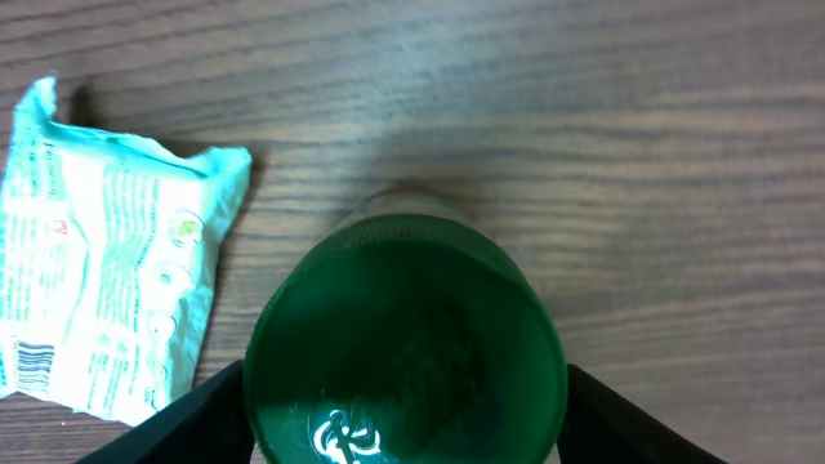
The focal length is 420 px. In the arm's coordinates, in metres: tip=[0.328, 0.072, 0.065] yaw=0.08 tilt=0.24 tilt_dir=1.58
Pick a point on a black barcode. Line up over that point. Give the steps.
Black barcode: pixel (35, 355)
Going straight down, the gripper lands at: (408, 383)
Gap right in the picture ≈ -0.138 m
Gap up in the picture ≈ -0.024 m (as if seen from straight overhead; perspective puts the point's pixel above the landing spot)
Picture right, in the arm's axes = (cos(yaw), sin(yaw)) = (cos(0.08), sin(0.08)) = (0.997, 0.080)
Picture up, in the arm's axes = (-sin(yaw), cos(yaw)) = (-0.080, 0.997)
Move = gap right × picture right + gap up × picture up = -0.138 × (0.997, 0.080) + (-0.024) × (-0.080, 0.997) = (-0.136, -0.035) m
Target = tip + move = (0.328, 0.072) + (-0.136, -0.035) = (0.192, 0.037) m
Distance to move = √((-0.136)² + (-0.035)²) = 0.140 m
Lined up before moving (within 0.02 m)? 0.140 ≥ 0.02, so no
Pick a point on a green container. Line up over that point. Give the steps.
Green container: pixel (405, 371)
Going straight down, the gripper lands at: (408, 383)
Gap right in the picture ≈ -0.001 m
Gap up in the picture ≈ 0.012 m
Picture right, in the arm's axes = (cos(yaw), sin(yaw)) = (cos(0.08), sin(0.08)) = (0.997, 0.080)
Picture up, in the arm's axes = (-sin(yaw), cos(yaw)) = (-0.080, 0.997)
Move = gap right × picture right + gap up × picture up = -0.001 × (0.997, 0.080) + 0.012 × (-0.080, 0.997) = (-0.002, 0.012) m
Target = tip + move = (0.328, 0.072) + (-0.002, 0.012) = (0.326, 0.084) m
Distance to move = √((-0.002)² + 0.012²) = 0.012 m
Lined up before moving (within 0.02 m)? 0.012 < 0.02, so yes
